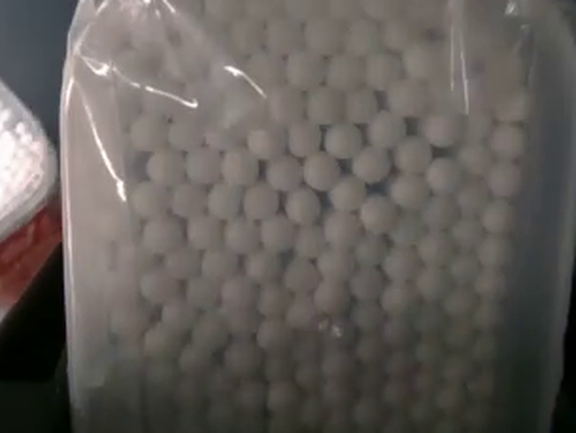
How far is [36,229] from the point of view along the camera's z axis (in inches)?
8.06

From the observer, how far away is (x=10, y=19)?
321mm

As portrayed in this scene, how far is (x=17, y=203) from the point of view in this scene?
194 millimetres

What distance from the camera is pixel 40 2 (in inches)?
12.82
